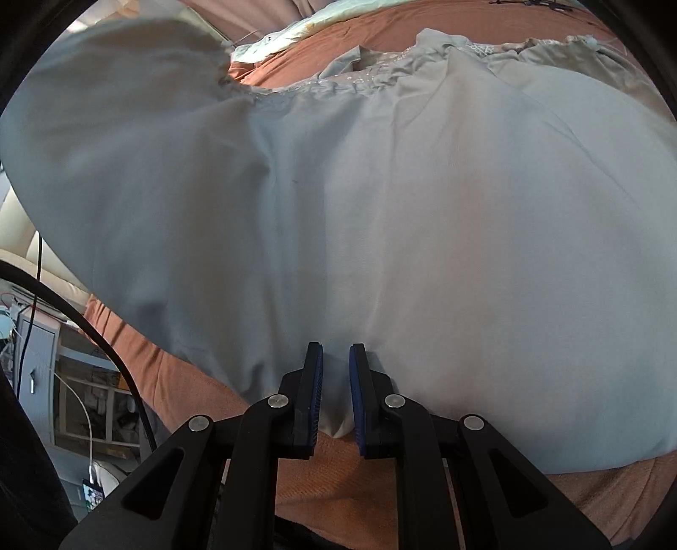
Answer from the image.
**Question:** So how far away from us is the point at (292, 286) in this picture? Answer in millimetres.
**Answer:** 132

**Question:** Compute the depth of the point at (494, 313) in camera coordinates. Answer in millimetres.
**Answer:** 100

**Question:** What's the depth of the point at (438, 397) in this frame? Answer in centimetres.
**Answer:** 9.9

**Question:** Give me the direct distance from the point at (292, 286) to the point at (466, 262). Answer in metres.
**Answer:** 0.084

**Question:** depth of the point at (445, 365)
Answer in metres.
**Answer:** 0.103

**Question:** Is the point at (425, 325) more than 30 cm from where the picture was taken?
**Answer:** No.

